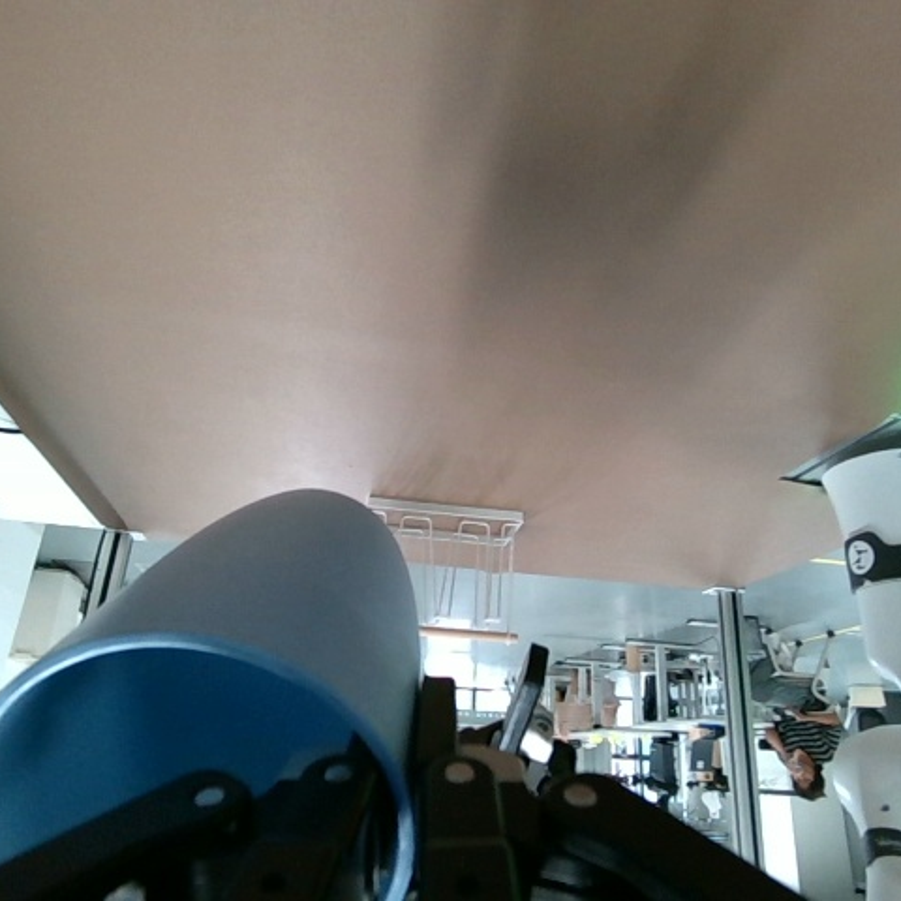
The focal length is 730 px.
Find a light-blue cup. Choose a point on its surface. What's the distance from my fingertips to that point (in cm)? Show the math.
Where the fingertips would meet: pixel (418, 718), depth ≈ 16.4 cm
Light-blue cup: pixel (263, 648), depth ≈ 12.0 cm
Ahead = object depth - fingertip depth = 12.0 - 16.4 = -4.4 cm
Right of the fingertips ≈ -2.3 cm
Down from the fingertips ≈ -2.7 cm
Straight-line distance = √(ahead² + right² + down²) = √((-4.4)² + (-2.3)² + (-2.7)²) = 5.7 cm
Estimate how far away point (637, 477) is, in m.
0.938
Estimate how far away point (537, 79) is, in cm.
39.7
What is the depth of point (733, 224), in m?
0.495
